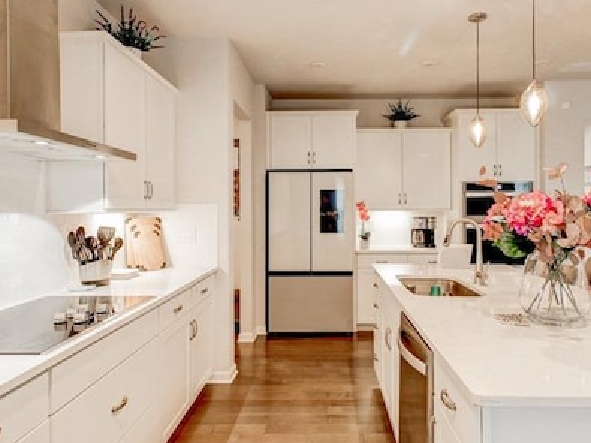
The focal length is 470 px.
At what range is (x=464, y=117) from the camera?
5.03 meters

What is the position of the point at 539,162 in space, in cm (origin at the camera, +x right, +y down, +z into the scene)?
(271, -66, 509)

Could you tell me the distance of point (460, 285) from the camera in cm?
281

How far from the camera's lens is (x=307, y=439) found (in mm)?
2803

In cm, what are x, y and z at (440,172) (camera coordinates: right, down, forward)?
(168, -56, 532)

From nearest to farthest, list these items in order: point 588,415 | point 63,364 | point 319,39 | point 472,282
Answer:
point 588,415
point 63,364
point 472,282
point 319,39

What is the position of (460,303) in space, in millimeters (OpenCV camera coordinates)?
(773, 379, 2185)

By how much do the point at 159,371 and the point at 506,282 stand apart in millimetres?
2043

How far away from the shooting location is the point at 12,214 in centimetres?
229

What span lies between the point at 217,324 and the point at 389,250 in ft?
7.17

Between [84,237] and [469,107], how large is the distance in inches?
182

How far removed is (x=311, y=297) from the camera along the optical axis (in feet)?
16.5

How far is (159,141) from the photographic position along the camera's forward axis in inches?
129

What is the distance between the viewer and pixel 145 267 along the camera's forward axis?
3536mm

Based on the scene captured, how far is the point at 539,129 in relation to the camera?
5.09m

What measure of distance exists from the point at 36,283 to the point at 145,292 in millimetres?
532

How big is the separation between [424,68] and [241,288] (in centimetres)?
289

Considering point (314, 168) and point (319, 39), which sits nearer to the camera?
point (319, 39)

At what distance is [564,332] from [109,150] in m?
2.04

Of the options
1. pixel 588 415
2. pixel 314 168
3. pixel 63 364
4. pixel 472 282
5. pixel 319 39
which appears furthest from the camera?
pixel 314 168

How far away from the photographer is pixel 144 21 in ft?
11.1

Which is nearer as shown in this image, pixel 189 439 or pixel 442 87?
pixel 189 439

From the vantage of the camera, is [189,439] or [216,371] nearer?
[189,439]
